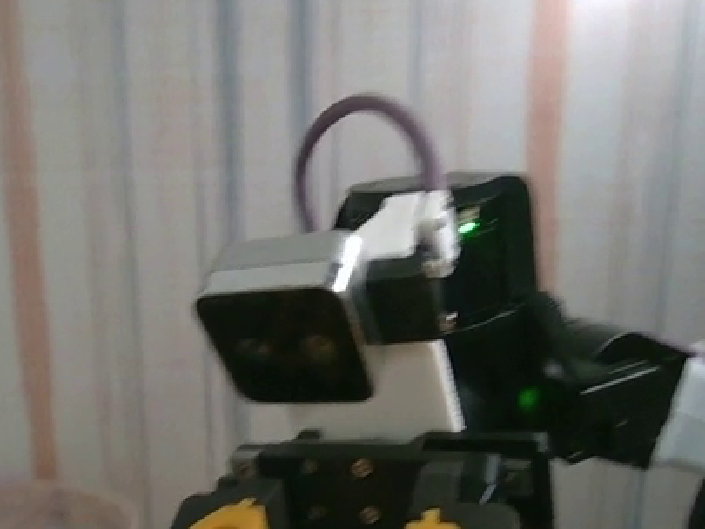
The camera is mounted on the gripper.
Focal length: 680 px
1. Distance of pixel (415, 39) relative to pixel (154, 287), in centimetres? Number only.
35.4
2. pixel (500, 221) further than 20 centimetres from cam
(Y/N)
Y
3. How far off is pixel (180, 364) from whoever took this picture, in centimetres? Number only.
70.6
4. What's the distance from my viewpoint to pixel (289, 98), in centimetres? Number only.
67.0
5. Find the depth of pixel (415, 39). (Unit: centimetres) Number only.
66.1
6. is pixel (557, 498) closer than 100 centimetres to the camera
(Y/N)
Y
